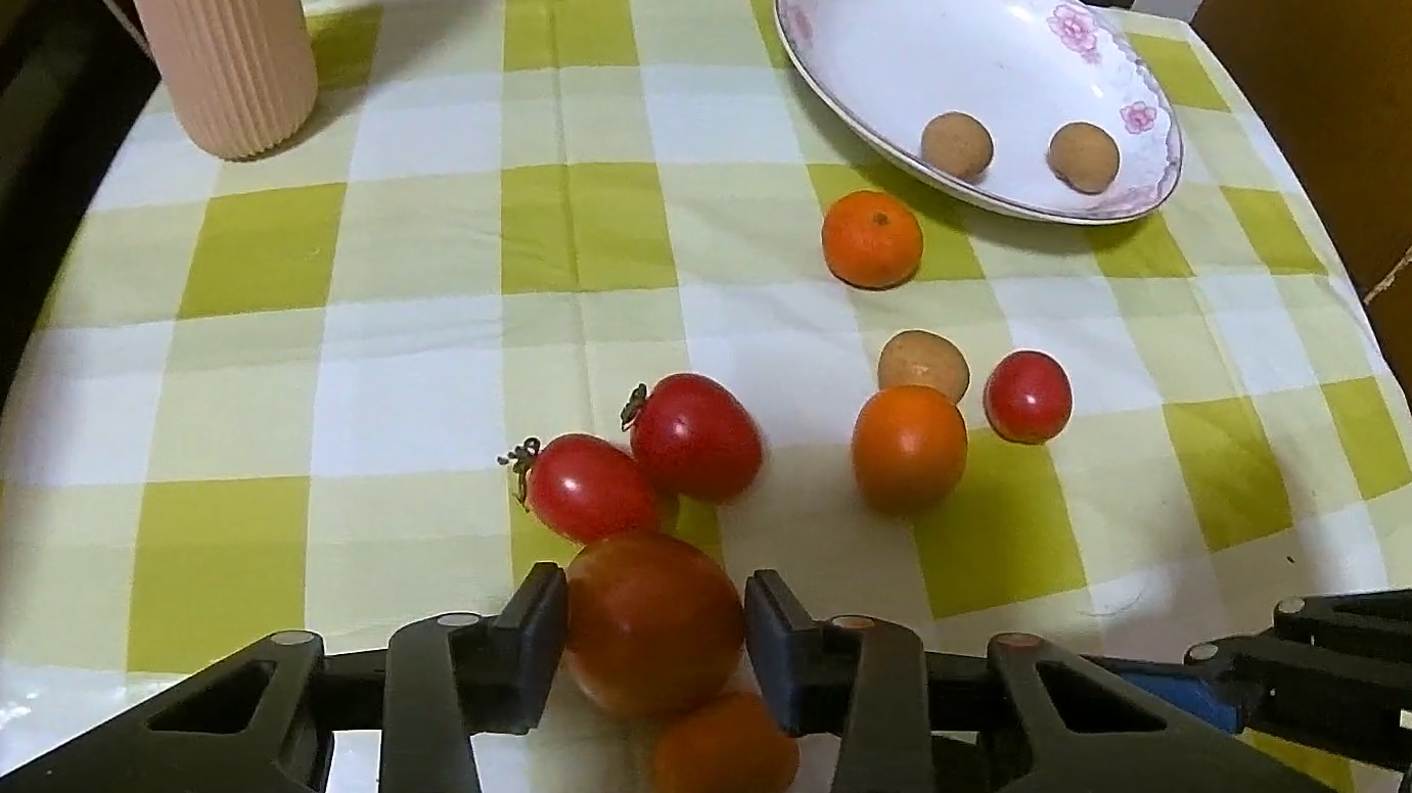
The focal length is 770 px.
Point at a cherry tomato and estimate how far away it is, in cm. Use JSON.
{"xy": [699, 444], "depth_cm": 19.3}
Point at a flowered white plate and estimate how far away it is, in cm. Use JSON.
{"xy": [904, 29], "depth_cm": 30.9}
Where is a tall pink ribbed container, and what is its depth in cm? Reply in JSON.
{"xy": [239, 88], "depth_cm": 22.4}
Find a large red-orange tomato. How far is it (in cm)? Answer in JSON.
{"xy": [653, 618], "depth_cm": 14.5}
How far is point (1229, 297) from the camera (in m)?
0.27
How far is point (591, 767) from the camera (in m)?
0.17
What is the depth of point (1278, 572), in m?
0.21
